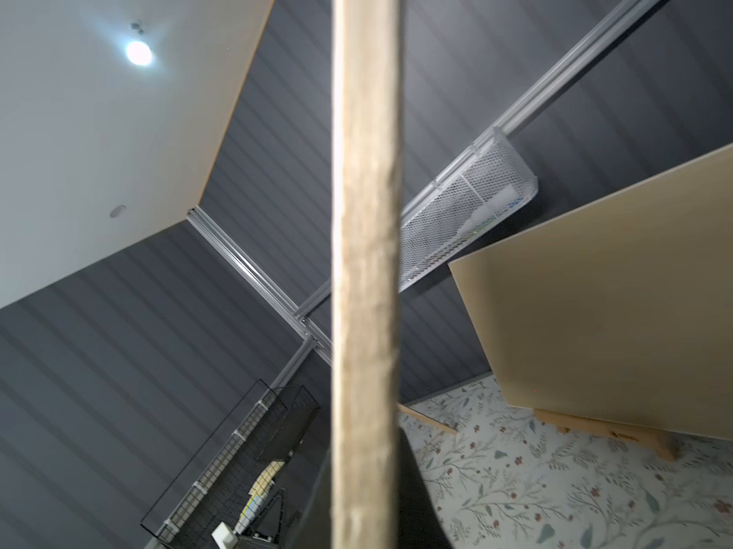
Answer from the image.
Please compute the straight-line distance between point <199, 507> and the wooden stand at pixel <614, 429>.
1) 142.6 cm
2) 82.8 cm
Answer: 2)
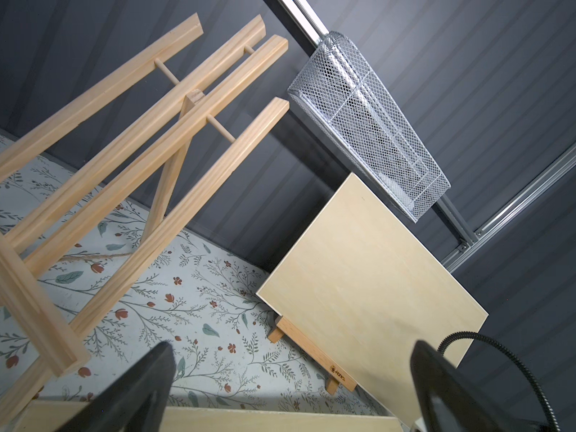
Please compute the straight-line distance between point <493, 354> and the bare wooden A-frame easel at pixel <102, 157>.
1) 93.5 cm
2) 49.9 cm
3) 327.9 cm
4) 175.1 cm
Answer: 1)
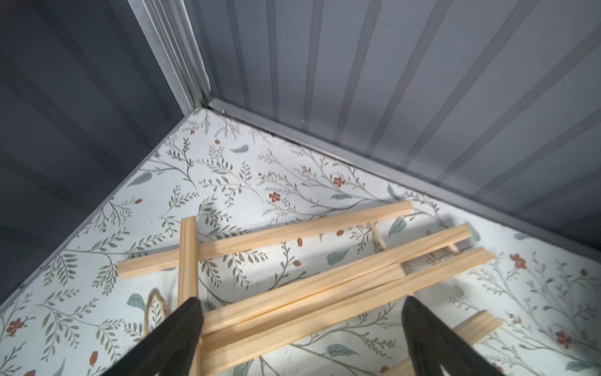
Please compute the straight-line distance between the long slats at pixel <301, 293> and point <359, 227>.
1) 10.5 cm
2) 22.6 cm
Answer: 1)
